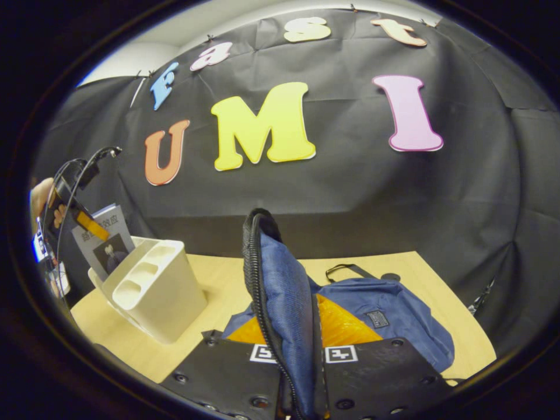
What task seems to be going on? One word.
Grasping
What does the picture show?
A fisheye view of a gripper holding part of a dark blue zippered fabric item above a light wooden table, with a black cloth backdrop behind.
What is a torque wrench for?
Tightening bolts to a set torque
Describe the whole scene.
A gripper with black plates and orange fingers holds a blue fabric piece edged with a black zipper over a light wooden table. A white holder with compartments stands to the left, and more blue fabric lies to the right. Colorful letters spelling "Fast UMI" hang on a black cloth behind.
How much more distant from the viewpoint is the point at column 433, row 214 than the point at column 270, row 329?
363 mm
